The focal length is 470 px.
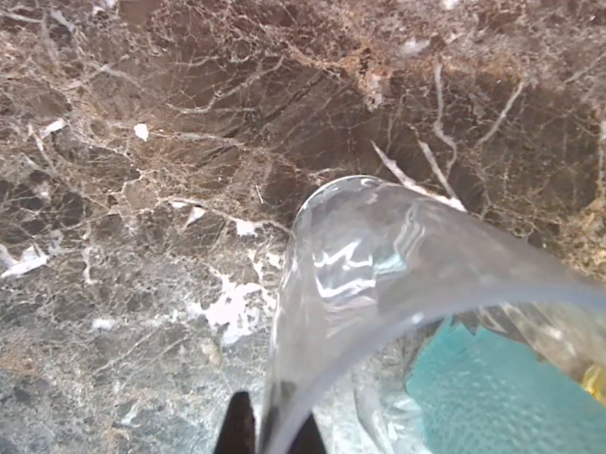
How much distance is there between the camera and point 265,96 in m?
0.203

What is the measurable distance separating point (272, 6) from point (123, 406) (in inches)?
7.06

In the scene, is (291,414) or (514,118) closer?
(291,414)

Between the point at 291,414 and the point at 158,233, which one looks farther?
the point at 158,233

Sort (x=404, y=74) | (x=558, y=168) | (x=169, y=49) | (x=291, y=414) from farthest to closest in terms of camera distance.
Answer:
1. (x=558, y=168)
2. (x=404, y=74)
3. (x=169, y=49)
4. (x=291, y=414)

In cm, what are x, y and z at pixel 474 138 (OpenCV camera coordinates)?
(8.0, -4.0, 22.4)

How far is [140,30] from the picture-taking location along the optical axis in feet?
0.621

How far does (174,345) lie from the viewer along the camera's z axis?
21.5 cm

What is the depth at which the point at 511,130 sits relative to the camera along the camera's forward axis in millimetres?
226

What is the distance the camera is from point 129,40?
189 mm

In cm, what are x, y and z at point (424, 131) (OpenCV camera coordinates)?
(5.6, -4.3, 21.9)

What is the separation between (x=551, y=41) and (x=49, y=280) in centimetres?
25.2

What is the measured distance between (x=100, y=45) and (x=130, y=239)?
0.080m

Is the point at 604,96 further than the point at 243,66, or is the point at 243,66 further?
the point at 604,96

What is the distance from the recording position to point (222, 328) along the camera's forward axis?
0.218 meters

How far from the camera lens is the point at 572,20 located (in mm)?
223

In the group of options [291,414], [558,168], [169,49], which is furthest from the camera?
[558,168]

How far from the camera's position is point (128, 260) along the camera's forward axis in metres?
0.205

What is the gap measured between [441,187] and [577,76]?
0.084 m

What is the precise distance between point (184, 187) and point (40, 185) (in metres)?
0.061

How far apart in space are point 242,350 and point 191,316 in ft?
0.090

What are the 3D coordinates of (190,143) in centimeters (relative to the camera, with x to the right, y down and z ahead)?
(-5.0, -3.5, 20.1)

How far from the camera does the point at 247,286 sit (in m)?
0.216
